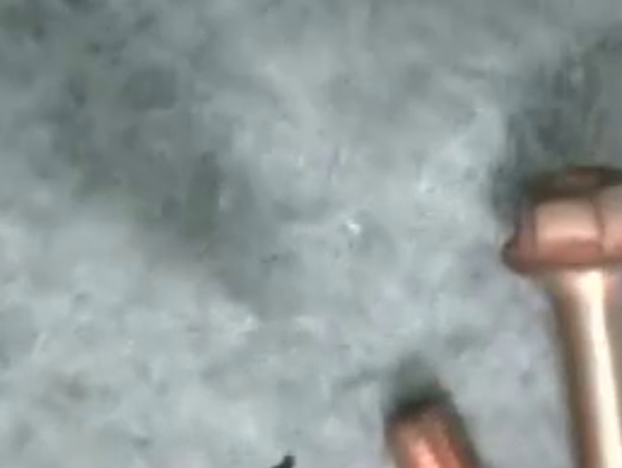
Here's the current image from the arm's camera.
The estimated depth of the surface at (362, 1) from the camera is five inches.
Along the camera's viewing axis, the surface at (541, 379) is six inches out.
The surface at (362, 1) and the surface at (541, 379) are two inches apart.
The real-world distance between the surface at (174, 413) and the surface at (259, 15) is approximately two inches.
